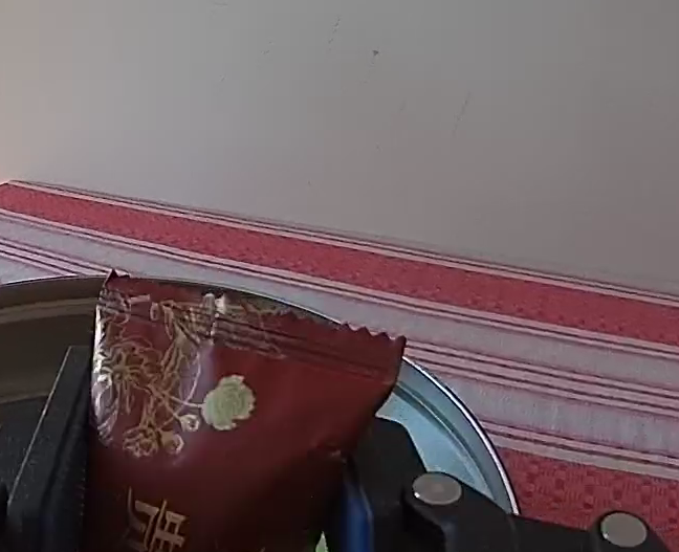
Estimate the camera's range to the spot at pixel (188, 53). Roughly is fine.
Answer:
The depth is 45 centimeters.
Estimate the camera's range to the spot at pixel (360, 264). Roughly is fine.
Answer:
The depth is 43 centimeters.
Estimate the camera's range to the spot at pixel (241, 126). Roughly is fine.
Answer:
The depth is 46 centimeters.
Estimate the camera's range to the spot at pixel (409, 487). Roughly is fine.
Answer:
The depth is 8 centimeters.
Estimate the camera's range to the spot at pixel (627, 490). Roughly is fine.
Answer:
The depth is 24 centimeters.
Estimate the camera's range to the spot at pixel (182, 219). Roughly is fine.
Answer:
The depth is 48 centimeters.
